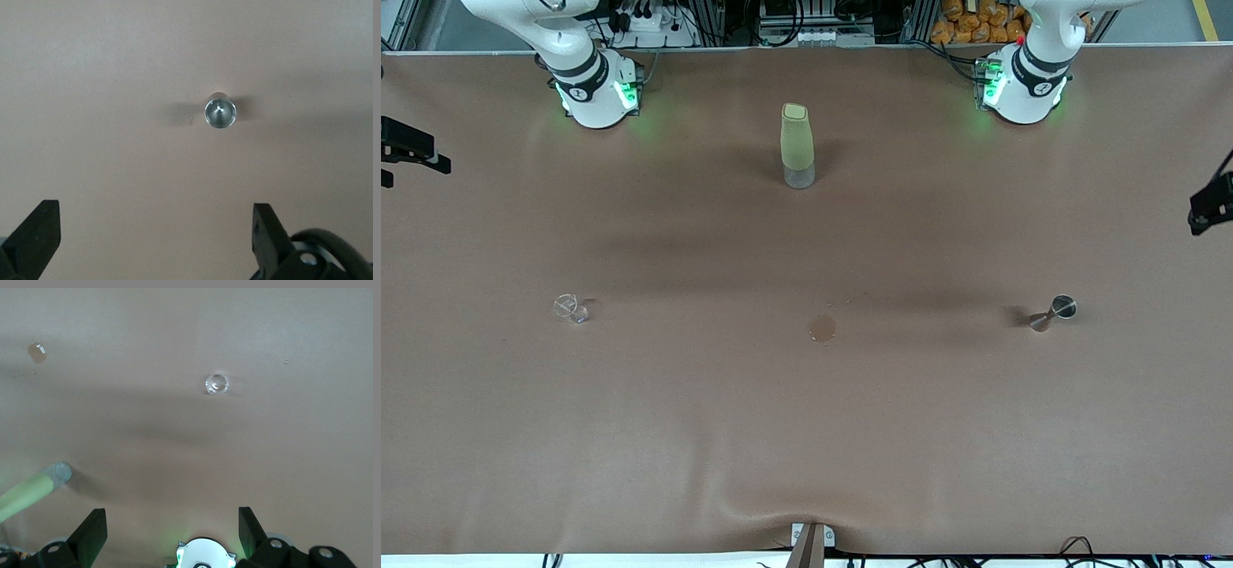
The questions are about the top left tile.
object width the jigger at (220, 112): 0.051 m
